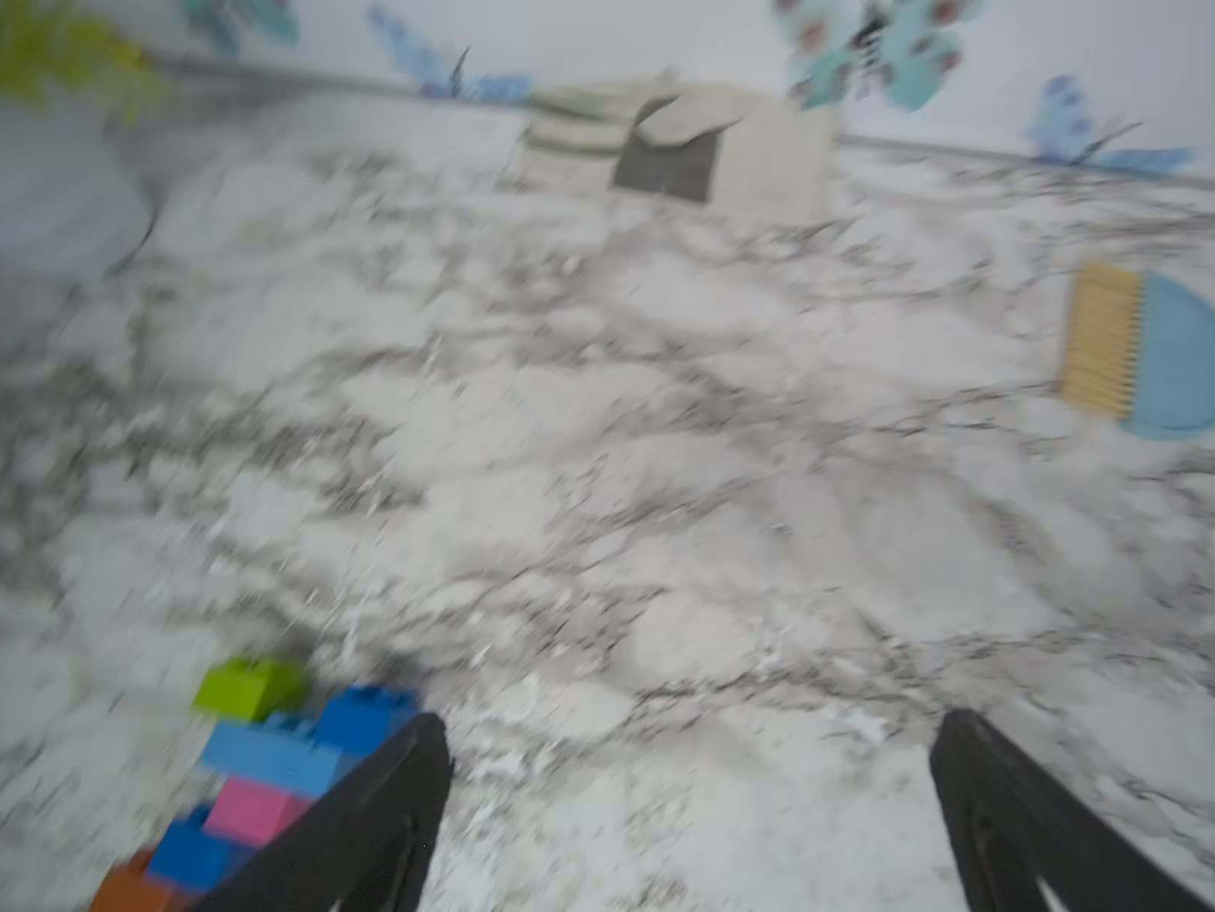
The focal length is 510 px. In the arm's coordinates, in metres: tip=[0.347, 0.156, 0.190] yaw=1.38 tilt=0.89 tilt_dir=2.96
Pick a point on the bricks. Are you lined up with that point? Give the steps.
Bricks: pixel (271, 750)
Where the gripper would land if it went straight down: (685, 718)
Gap right in the picture: about -0.188 m
Gap up in the picture: about -0.014 m
Picture right, in the arm's axes = (cos(yaw), sin(yaw)) = (cos(1.38), sin(1.38)) = (0.190, 0.982)
Picture up, in the arm's axes = (-sin(yaw), cos(yaw)) = (-0.982, 0.190)
Move = gap right * picture right + gap up * picture up = -0.188 * (0.190, 0.982) + (-0.014) * (-0.982, 0.190) = (-0.022, -0.187) m
Target = tip + move = (0.347, 0.156) + (-0.022, -0.187) = (0.325, -0.031) m
Distance to move = sqrt((-0.022)^2 + (-0.187)^2) = 0.188 m
Lined up (within 0.02 m)? 0.188 >= 0.02, so no
